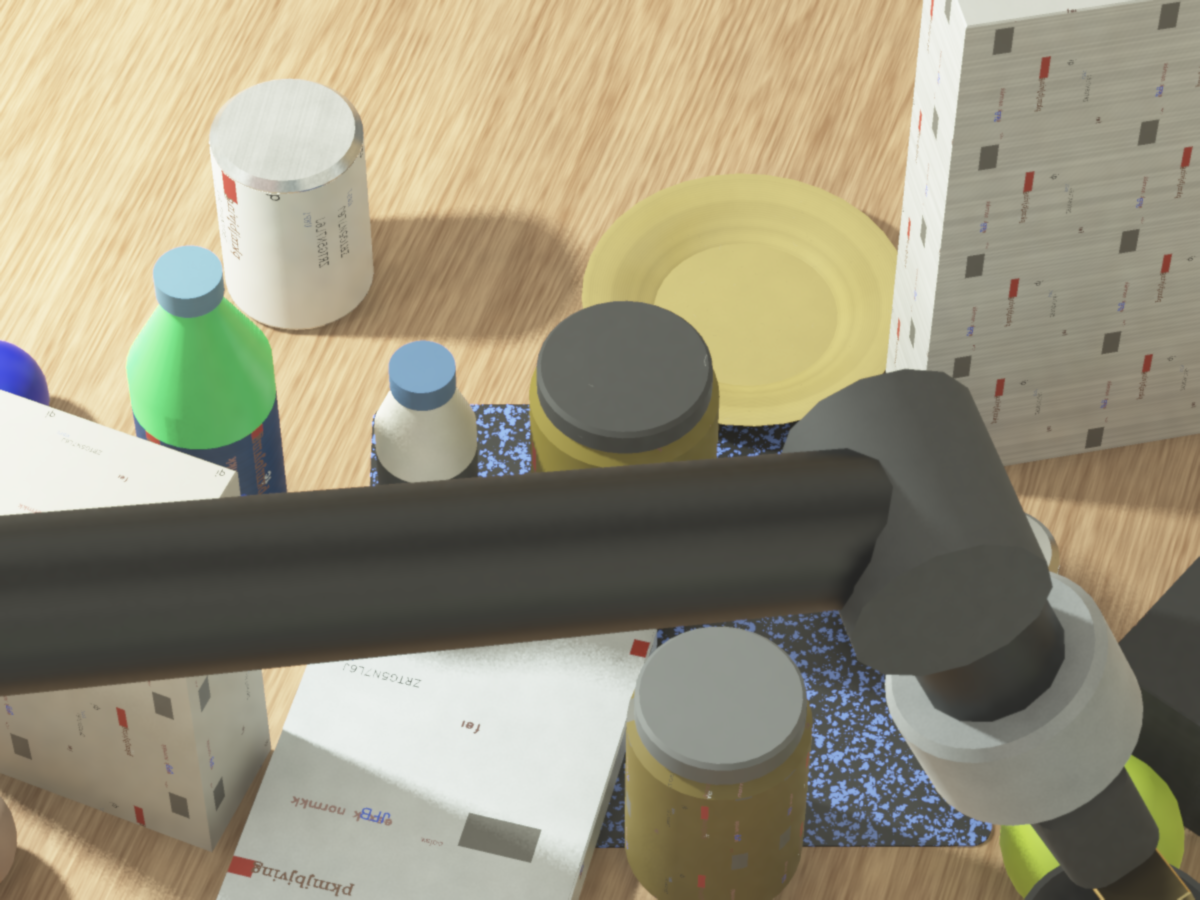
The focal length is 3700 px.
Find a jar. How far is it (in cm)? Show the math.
Position in the image: (717, 767)
Opposite edges: (626, 762), (808, 765)
Span in the image = sqrt((808 - 626)^2 + (765 - 762)^2) = 182 px
Real span: about 7.7 cm
Distance from the camera = focal length * real span / span in the image = 3700 * 7.7 / 182 = 156.5 cm
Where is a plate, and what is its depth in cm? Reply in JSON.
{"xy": [758, 286], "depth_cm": 184.8}
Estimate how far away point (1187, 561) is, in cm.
175.2
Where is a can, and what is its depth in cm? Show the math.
Position in the image: (292, 203)
Opposite edges: (282, 79), (300, 329)
Span in the image = sqrt((300 - 282)^2 + (329 - 79)^2) = 251 px
Real span: about 12.6 cm
Distance from the camera = focal length * real span / span in the image = 3700 * 12.6 / 251 = 185.7 cm
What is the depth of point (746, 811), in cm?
155.7
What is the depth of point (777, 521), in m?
1.012
